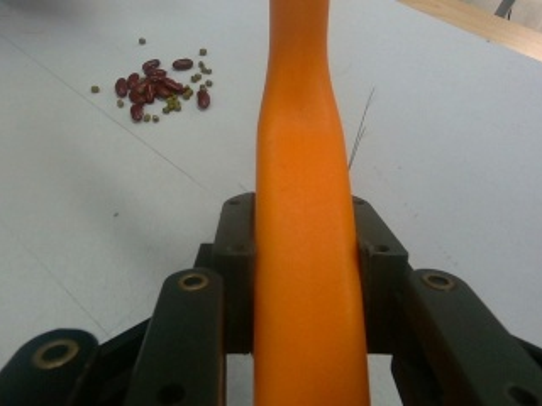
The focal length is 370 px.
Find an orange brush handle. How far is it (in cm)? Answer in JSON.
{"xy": [309, 339], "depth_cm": 7.2}
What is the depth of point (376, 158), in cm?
24.9
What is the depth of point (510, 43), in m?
0.387
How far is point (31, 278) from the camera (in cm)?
18.6
